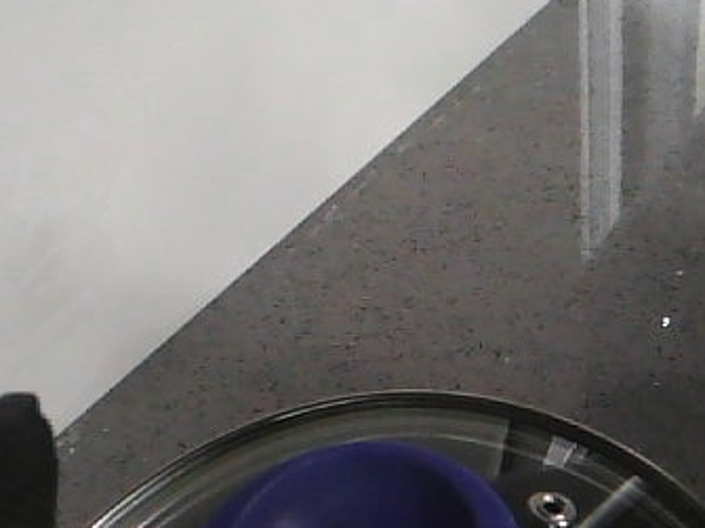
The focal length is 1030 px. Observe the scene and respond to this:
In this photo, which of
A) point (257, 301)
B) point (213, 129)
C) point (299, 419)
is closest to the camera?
point (299, 419)

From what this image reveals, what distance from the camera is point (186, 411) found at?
1.596 feet

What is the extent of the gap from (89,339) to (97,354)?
10 mm

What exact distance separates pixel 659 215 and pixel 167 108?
269 millimetres

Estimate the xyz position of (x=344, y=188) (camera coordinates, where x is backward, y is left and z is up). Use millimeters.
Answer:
(-595, 5, 43)

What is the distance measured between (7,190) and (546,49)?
407 mm

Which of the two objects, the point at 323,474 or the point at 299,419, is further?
the point at 299,419

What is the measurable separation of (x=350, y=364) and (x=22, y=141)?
0.593 feet

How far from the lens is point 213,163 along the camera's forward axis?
0.494m

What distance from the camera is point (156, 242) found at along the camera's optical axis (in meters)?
0.486

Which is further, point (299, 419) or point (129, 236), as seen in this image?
point (129, 236)

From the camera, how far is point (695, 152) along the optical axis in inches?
23.33

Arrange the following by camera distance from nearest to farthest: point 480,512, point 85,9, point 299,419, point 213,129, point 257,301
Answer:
point 480,512
point 299,419
point 85,9
point 213,129
point 257,301

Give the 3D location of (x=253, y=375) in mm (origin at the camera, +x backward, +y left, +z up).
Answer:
(-499, 46, -52)

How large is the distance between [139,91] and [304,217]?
0.497 ft

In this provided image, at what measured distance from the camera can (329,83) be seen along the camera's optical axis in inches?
21.27

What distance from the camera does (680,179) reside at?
0.574 metres

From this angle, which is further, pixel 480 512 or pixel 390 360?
pixel 390 360

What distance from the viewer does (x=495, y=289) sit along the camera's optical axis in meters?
0.526

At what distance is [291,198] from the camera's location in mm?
553

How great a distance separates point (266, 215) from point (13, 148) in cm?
16.0

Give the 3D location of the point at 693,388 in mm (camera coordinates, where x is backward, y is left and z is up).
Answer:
(-458, -152, -55)

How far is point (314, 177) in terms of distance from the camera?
1.848ft
